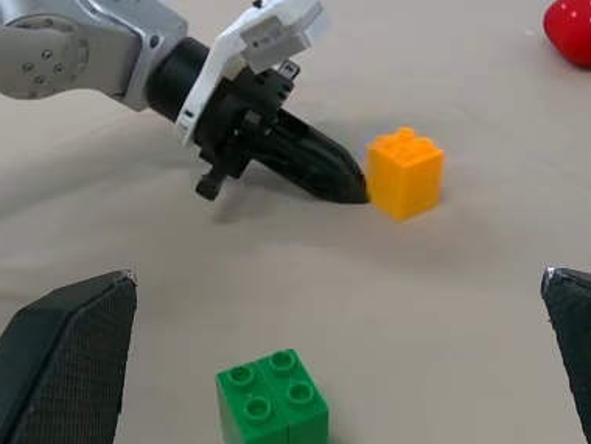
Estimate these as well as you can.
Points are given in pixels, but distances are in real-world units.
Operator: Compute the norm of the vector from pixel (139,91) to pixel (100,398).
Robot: 28.9 cm
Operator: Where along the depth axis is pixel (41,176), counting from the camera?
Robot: 38.2 cm
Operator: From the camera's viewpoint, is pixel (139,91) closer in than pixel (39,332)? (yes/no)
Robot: no
